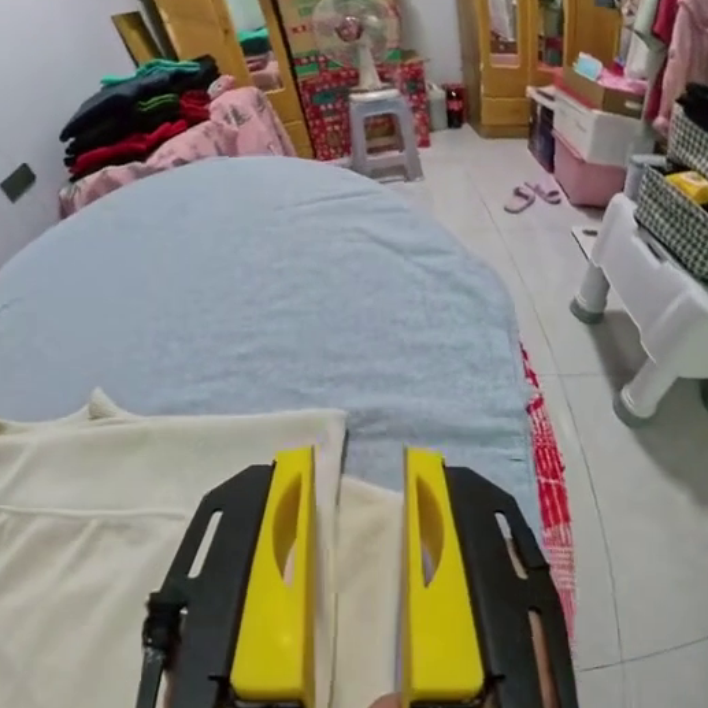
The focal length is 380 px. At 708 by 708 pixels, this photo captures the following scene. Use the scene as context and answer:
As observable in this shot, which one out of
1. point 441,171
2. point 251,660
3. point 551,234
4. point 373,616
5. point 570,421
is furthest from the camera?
point 441,171

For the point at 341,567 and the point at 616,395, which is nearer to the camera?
the point at 341,567

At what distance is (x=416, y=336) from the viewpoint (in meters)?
0.265

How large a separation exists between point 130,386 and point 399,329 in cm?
22.5

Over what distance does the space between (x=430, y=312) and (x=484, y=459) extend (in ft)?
0.392

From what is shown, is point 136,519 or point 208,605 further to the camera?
point 136,519

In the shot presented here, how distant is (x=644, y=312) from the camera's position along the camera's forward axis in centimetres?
87.9

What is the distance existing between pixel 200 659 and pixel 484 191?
2.330m

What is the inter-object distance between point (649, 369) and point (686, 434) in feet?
1.099

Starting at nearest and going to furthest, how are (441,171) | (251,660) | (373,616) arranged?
(251,660), (373,616), (441,171)

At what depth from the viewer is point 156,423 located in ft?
0.812

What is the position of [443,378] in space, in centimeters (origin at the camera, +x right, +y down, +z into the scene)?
(5.6, 1.4, 23.7)

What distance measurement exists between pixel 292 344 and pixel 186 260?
8.32 inches

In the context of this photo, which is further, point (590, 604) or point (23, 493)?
point (590, 604)

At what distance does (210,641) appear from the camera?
2.11 inches

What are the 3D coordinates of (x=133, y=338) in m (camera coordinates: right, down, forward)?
(-0.211, -0.026, 0.340)

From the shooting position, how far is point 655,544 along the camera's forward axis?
30.07 inches

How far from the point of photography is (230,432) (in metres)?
0.232

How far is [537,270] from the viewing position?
5.021 feet

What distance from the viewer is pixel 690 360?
794 mm

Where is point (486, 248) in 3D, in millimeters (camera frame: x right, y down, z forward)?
(580, -493, 1670)

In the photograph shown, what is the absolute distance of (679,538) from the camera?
2.476ft

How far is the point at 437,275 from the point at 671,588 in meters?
1.088
